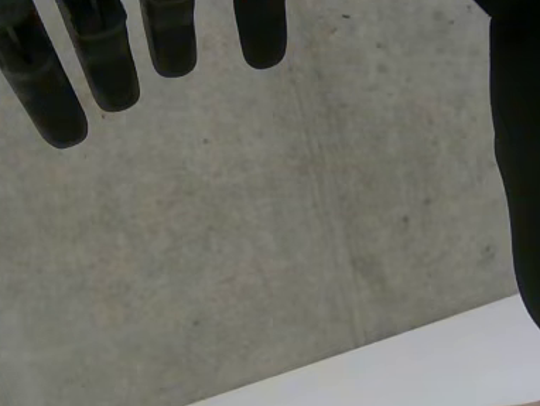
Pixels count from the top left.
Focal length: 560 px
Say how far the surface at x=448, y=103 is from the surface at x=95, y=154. Somewhere around 46.2 centimetres.
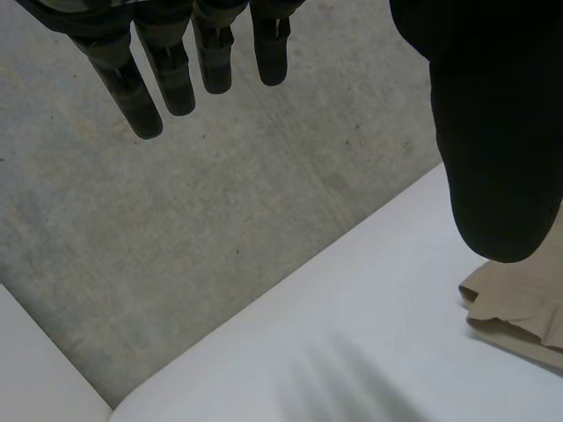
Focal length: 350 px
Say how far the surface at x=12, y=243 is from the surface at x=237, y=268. Somewhere around 39.2 centimetres.
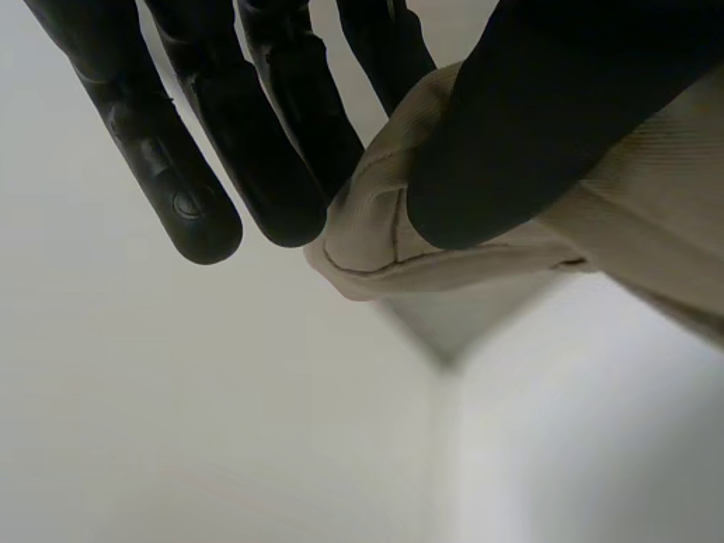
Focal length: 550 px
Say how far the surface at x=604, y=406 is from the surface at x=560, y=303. Somewhere around 16.2 centimetres.
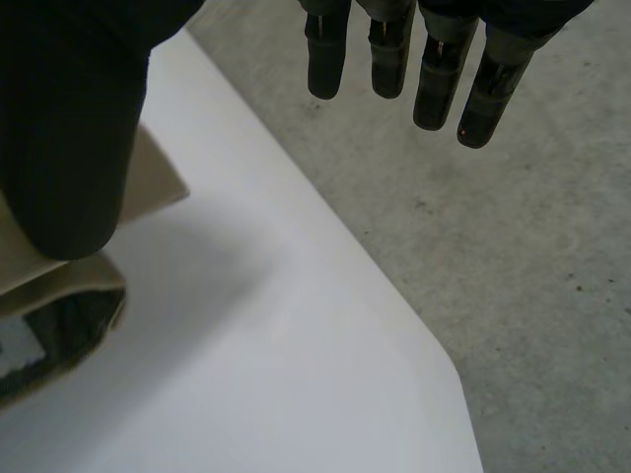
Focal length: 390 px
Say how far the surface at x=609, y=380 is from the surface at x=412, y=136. Somewhere around 46.6 centimetres.
